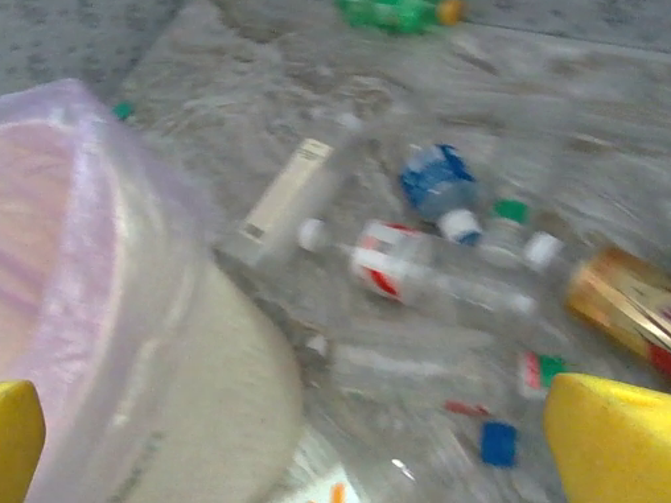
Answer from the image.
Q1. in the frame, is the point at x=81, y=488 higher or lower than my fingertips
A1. lower

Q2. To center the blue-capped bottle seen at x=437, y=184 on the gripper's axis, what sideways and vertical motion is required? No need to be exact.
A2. right: 5 inches, down: 4 inches

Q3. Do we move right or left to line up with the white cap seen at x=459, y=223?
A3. right

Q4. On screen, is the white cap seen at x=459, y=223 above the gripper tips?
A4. yes

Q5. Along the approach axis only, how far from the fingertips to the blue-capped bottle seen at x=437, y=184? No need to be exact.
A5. 14 inches

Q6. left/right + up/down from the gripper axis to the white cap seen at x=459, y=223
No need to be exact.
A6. right: 6 inches, down: 5 inches

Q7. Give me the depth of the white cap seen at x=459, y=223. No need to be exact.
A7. 18 inches

